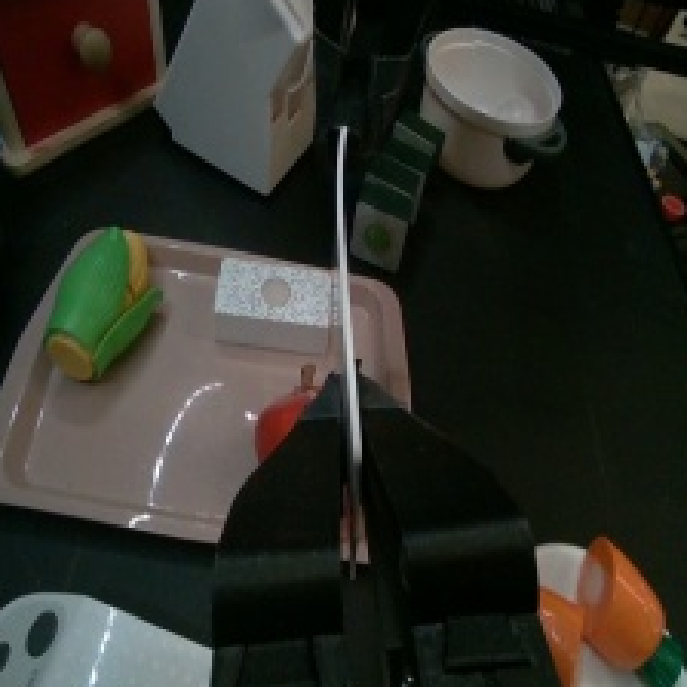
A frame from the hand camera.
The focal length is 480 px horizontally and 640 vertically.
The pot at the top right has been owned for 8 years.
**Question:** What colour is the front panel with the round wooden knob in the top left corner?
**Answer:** Red

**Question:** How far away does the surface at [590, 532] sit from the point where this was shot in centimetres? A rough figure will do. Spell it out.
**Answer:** Twenty-eight centimetres

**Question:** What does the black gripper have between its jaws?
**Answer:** A thin, pale strip-like object

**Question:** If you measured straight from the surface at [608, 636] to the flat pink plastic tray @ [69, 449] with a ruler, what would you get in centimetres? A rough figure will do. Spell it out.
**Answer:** Twenty-eight centimetres

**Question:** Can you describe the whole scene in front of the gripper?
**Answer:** A black gripper reaches over a dark tabletop with a pinkish tray that holds toy corn, a red fruit and a speckled rectangular block. Behind the tray are a white house-shaped or carton-like object, some green and white blocks, a white pot and part of a red panel with a wooden knob. Orange toy pieces sit on a white dish at the lower right, and part of a white object with dark round spots shows at the lower left.

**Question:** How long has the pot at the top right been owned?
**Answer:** The pot has been owned for 8 years.

